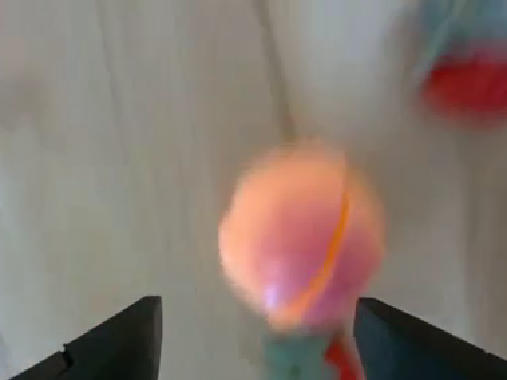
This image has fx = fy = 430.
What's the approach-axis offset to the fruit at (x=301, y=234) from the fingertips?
0.019 m.

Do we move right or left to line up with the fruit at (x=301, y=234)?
Right.

